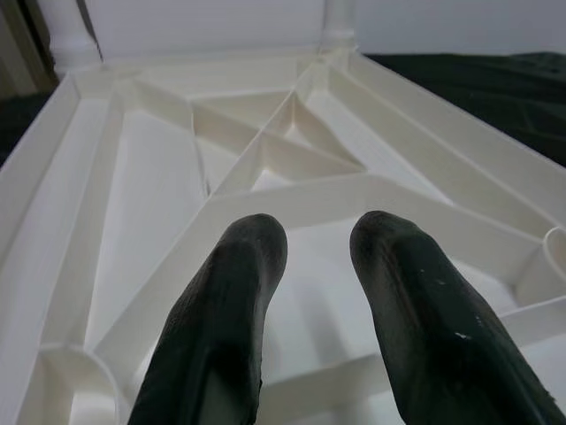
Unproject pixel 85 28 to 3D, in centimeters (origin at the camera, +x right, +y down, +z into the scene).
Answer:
(-20.8, -19.1, 37.4)

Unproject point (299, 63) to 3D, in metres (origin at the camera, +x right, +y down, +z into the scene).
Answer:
(0.016, -0.166, 0.402)

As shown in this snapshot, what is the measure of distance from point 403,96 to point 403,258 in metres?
0.290

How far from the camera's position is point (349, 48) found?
17.00 inches

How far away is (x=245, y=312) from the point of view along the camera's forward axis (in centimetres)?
6.3

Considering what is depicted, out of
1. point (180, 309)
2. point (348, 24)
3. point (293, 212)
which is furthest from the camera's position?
point (348, 24)

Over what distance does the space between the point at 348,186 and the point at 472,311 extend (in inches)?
6.26

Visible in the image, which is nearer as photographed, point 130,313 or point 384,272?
point 384,272

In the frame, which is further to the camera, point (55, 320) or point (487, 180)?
point (487, 180)

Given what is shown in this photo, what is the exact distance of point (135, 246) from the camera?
7.58 inches

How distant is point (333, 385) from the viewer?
0.399ft

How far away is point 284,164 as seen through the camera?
9.85 inches

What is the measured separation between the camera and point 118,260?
0.185 metres

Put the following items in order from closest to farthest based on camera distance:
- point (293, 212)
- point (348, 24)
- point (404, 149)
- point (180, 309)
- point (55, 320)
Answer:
point (180, 309) < point (55, 320) < point (293, 212) < point (404, 149) < point (348, 24)

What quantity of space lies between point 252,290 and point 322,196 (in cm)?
15.1

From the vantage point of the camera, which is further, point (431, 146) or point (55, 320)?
point (431, 146)

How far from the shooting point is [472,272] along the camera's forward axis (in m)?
0.184

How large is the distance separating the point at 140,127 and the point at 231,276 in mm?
278

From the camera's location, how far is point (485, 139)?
0.258 meters

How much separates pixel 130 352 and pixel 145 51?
1.197ft

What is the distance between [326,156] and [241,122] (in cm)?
7.4

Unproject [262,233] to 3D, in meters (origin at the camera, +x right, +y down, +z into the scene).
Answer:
(-0.006, 0.005, 0.088)

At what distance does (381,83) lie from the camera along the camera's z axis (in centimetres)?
35.5
